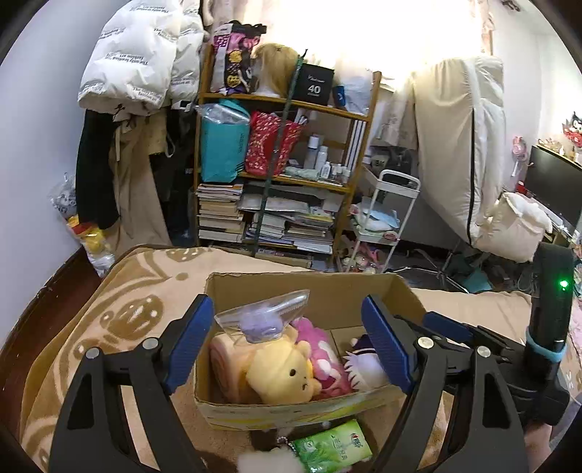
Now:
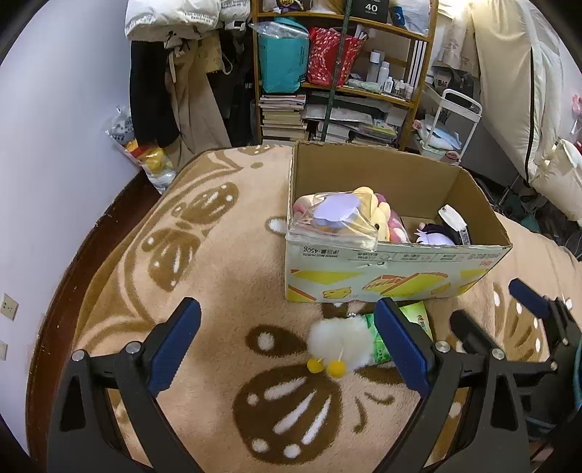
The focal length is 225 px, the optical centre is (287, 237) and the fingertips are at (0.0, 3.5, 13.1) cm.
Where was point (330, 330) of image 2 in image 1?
[256, 464]
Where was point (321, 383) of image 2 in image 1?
out of view
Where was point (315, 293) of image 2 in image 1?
[238, 426]
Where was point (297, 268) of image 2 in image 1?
[212, 417]
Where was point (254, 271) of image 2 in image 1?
[180, 398]
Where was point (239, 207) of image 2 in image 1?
[162, 326]
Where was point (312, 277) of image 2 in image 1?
[230, 421]
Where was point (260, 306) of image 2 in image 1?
[189, 433]
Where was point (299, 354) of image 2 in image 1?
out of view
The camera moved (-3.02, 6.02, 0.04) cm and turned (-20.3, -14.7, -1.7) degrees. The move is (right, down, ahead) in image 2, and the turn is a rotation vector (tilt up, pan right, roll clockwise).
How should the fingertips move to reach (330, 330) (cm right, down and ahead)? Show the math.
In image 1: (256, 464)
Lens distortion: too large to triangulate
Depth ≈ 17.7 cm
Right of the camera ≈ 3.6 cm
Down from the camera ≈ 7.9 cm
Offset = (right, down, depth) − fingertips = (3.6, 7.9, 17.7) − (0.0, 3.5, 13.1) = (3.6, 4.4, 4.6) cm
Between the fingers? no
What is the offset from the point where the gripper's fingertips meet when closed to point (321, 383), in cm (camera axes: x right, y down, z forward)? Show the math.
In image 1: out of view, so can't triangulate
Depth ≈ 18.6 cm
Right of the camera ≈ 3.3 cm
Down from the camera ≈ 14.4 cm
Offset = (right, down, depth) − fingertips = (3.3, 14.4, 18.6) − (0.0, 3.5, 13.1) = (3.3, 10.9, 5.5) cm
Between the fingers? no
